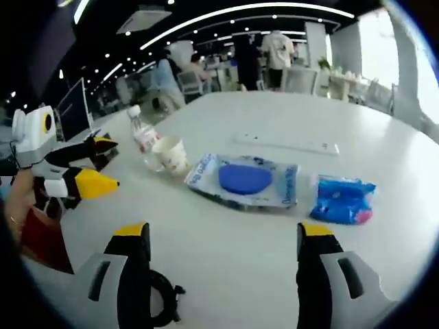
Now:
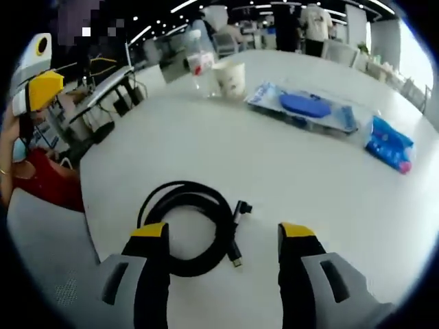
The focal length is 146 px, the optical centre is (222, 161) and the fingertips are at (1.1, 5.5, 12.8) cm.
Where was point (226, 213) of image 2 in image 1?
[170, 291]
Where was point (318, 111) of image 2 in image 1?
[257, 184]
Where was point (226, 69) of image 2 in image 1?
[163, 153]
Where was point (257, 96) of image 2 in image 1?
[197, 174]
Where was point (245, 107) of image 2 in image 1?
[185, 186]
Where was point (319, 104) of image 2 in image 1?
[260, 172]
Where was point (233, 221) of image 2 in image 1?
[175, 299]
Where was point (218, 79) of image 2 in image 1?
[159, 160]
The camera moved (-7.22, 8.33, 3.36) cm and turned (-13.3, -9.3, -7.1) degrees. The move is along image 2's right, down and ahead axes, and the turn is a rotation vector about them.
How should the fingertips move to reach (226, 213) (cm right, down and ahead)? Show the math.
Same point in image 1: (170, 291)
Lens distortion: too large to triangulate
Estimated depth ≈ 13.4 cm
Right of the camera ≈ 0.4 cm
Down from the camera ≈ 5.0 cm
Offset = (right, down, depth) - fingertips = (0.4, 5.0, 13.4) - (1.1, 5.5, 12.8) = (-0.7, -0.5, 0.6) cm
Between the fingers? maybe
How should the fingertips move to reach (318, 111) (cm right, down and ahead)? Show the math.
Same point in image 1: (257, 184)
Lens distortion: too large to triangulate
Estimated depth ≈ 20.6 cm
Right of the camera ≈ 17.0 cm
Down from the camera ≈ -8.9 cm
Offset = (right, down, depth) - fingertips = (17.0, -8.9, 20.6) - (1.1, 5.5, 12.8) = (15.9, -14.4, 7.8) cm
Between the fingers? no
